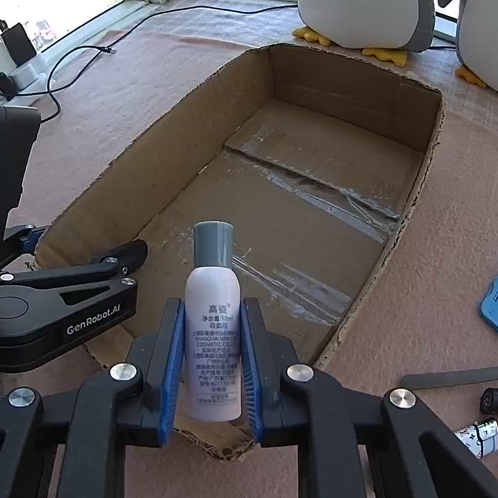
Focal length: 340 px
Does the bottle at (214, 372) surpass 4 cm in width?
=> Nope.
